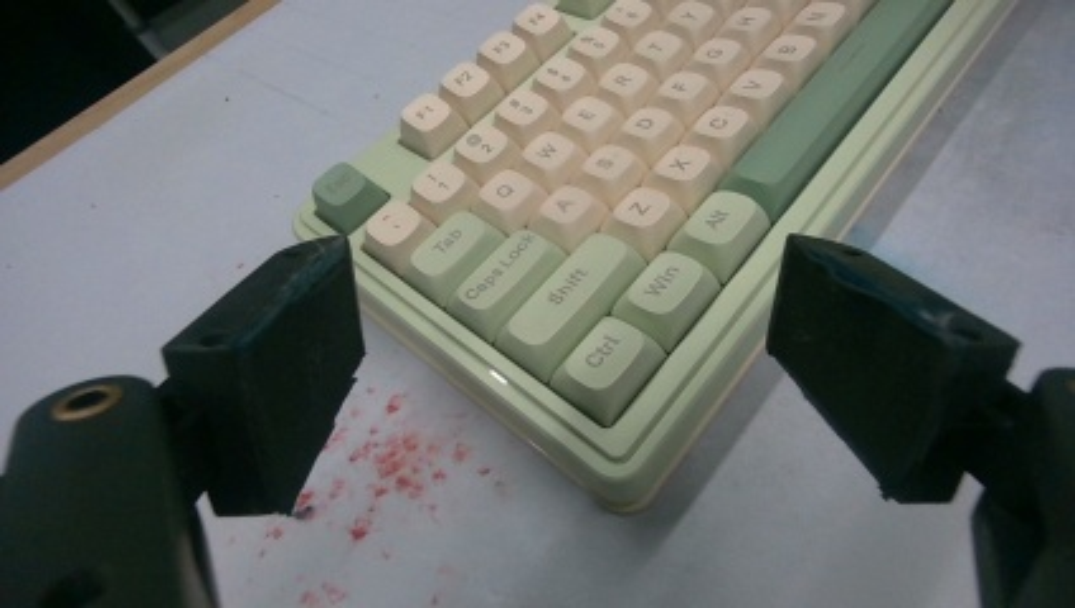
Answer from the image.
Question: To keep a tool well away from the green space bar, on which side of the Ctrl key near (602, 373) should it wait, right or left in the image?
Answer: Left

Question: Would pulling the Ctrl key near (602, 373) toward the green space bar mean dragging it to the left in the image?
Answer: No

